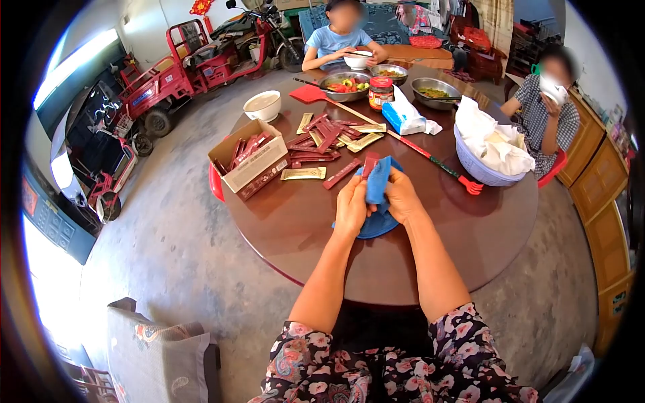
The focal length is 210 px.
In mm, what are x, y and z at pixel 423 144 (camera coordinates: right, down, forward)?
(282, -181, 560)

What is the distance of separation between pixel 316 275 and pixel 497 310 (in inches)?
38.87

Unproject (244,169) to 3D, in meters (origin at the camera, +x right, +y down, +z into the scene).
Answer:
(-0.193, -0.077, 0.425)

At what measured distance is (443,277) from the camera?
0.942ft

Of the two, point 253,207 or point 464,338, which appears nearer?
point 464,338

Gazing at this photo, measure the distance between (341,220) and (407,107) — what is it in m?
0.391

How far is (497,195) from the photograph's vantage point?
0.448 metres

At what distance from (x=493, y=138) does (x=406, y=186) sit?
26.7 cm

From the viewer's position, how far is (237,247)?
1.102 metres

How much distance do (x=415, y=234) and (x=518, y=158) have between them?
1.103 ft

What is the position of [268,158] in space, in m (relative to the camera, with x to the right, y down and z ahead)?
(-0.148, -0.107, 0.463)

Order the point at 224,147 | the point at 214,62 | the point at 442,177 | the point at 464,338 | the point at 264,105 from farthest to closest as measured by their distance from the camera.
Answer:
the point at 214,62 > the point at 264,105 > the point at 442,177 > the point at 224,147 > the point at 464,338

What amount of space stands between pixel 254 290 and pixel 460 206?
0.990 m

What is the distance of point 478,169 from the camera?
15.13 inches

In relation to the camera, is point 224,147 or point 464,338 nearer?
point 464,338

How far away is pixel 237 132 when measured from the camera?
19.26 inches

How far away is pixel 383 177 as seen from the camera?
343 millimetres

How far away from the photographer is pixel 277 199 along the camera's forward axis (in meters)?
0.562

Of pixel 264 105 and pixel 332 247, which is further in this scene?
pixel 264 105

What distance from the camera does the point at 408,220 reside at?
345 millimetres

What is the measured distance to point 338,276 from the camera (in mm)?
333

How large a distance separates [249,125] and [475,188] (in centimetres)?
60.7

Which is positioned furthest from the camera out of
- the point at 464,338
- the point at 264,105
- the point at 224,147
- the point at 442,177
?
the point at 264,105
